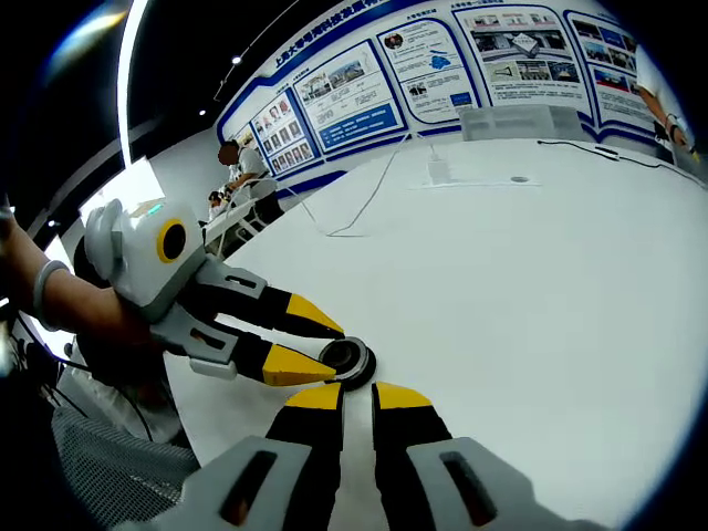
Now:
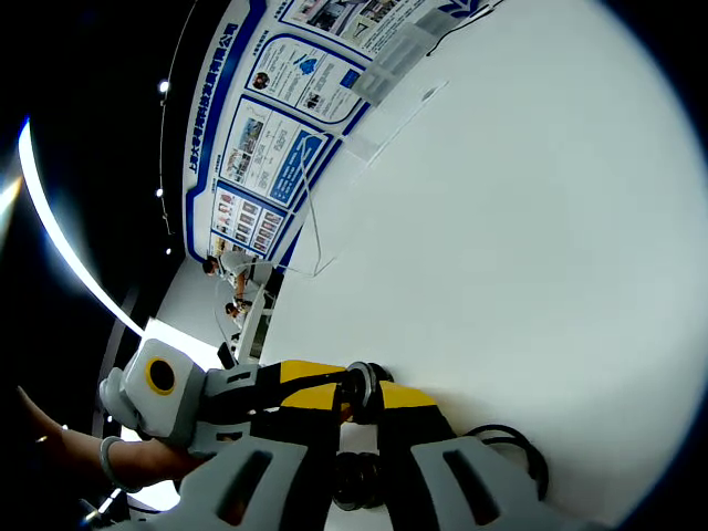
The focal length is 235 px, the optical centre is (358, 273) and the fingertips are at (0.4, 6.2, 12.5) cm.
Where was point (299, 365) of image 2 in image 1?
[307, 305]
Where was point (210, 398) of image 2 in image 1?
[198, 285]
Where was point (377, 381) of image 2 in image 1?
[369, 366]
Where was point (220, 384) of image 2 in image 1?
[216, 277]
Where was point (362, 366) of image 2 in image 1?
[361, 345]
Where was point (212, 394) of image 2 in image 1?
[203, 282]
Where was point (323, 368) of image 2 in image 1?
[327, 321]
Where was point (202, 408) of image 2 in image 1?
[185, 291]
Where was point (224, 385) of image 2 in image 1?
[220, 280]
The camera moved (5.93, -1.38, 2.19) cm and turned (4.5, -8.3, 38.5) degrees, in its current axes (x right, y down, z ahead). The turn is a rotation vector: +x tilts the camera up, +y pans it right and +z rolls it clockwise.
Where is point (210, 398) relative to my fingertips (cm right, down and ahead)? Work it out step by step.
In image 1: (198, 285)
Lens distortion: too large to triangulate
Depth: about 13.5 cm
Right of the camera: about -11.4 cm
Down from the camera: about 9.6 cm
From the fingertips = (right, down, depth) - fingertips = (-11.4, 9.6, 13.5) - (0.4, 6.2, 12.5) = (-11.8, 3.4, 1.0) cm
Between the fingers? no
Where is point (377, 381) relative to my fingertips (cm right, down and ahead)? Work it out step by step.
In image 1: (369, 366)
Lens distortion: small
With the camera's turn undone = (369, 366) rotated by (-4.5, 8.3, -38.5) degrees = (468, 350)
Shift in x = 468 - 377 = 91 px
Pixels from centre = 468 - 358 = 110 px
Depth = (focal length * move right - pixels from centre * move ahead) / shift = (235 * 5.93 - 110 * 2.19) / 91 = (1393.55 - 240.9) / 91 = 1152.65 / 91 = 12.7 cm
Right of the camera: about 1.1 cm
Down from the camera: about 6.3 cm
From the fingertips = (right, down, depth) - fingertips = (1.1, 6.3, 12.7) - (0.4, 6.2, 12.5) = (0.7, 0.1, 0.2) cm
Between the fingers? yes
